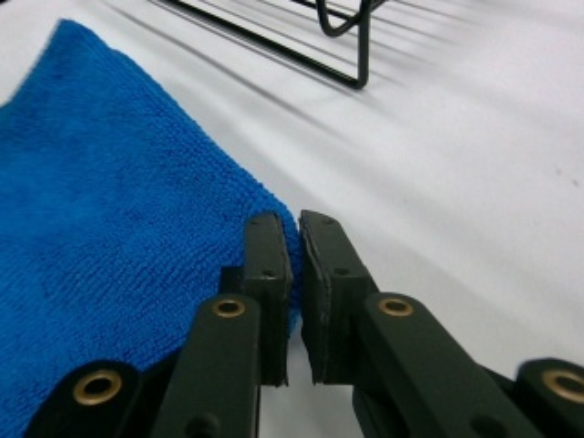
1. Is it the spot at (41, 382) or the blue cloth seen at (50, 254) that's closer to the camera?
the spot at (41, 382)
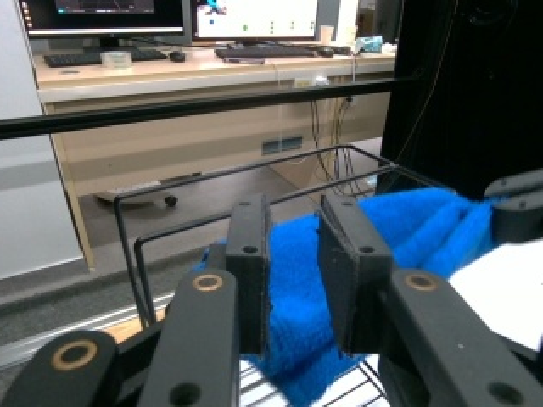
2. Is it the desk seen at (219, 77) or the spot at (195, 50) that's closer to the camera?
the desk seen at (219, 77)
